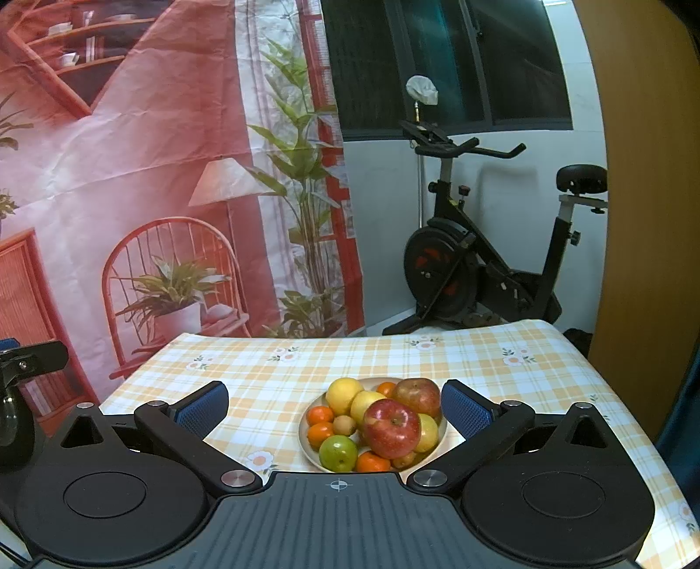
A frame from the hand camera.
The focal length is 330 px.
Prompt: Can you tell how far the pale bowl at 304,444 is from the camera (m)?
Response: I'd say 0.382 meters.

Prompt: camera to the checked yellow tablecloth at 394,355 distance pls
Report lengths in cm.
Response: That's 58.9 centimeters.

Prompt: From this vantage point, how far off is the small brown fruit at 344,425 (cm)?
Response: It's 37.0 centimeters away.

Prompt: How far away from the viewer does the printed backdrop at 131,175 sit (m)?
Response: Maybe 0.654 meters.

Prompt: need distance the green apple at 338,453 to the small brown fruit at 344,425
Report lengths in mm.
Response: 42 millimeters

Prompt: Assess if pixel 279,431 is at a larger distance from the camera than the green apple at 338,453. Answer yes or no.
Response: yes

